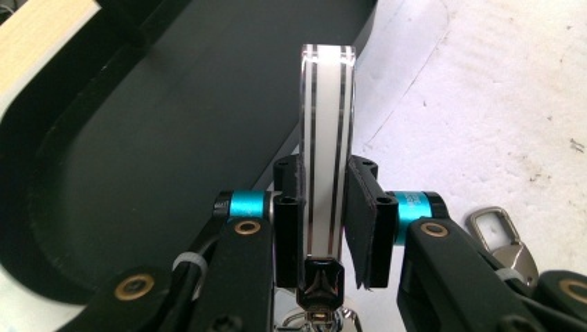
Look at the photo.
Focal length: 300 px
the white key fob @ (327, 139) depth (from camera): 10 centimeters
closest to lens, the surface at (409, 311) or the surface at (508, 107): the surface at (409, 311)
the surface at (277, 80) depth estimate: 20 centimeters
